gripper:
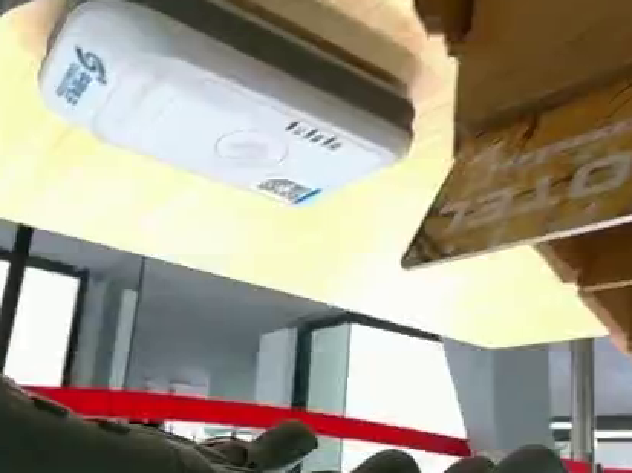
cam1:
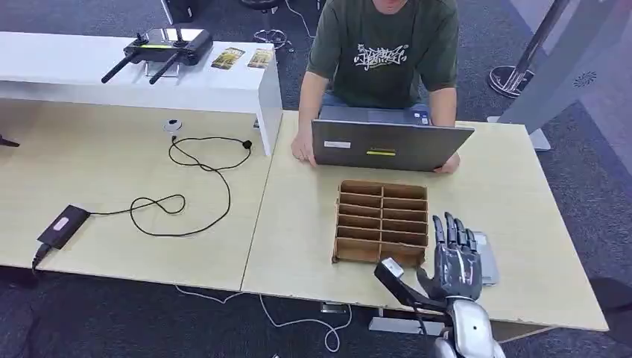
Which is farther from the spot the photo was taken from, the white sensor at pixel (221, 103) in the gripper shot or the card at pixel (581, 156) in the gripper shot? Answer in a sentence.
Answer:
That would be the white sensor.
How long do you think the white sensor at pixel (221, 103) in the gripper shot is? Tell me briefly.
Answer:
close to 12.3 cm
